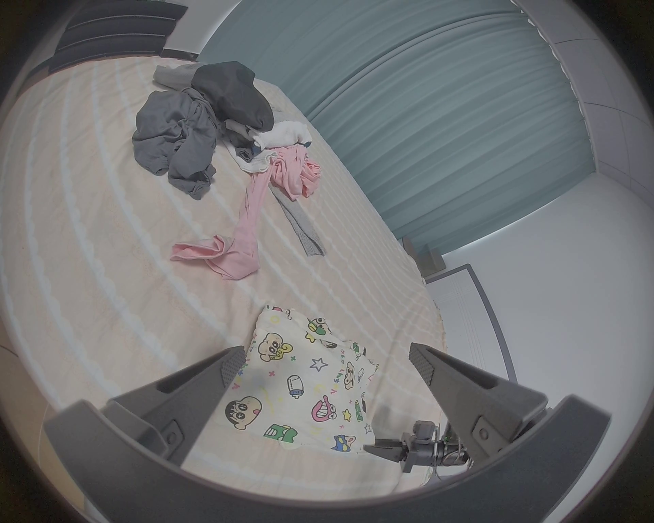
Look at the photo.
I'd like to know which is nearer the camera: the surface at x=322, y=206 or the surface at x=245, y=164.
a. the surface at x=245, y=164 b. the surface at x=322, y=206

a

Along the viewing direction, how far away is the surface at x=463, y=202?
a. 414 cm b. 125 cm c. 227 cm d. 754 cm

b

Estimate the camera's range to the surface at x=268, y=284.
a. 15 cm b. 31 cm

b

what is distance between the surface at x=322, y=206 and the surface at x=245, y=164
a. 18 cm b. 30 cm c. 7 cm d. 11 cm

b

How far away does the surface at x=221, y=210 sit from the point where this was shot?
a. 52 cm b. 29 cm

b

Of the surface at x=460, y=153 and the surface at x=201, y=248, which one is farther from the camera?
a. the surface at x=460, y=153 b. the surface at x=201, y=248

a

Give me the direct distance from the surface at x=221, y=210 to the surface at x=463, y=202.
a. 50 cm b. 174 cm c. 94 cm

b

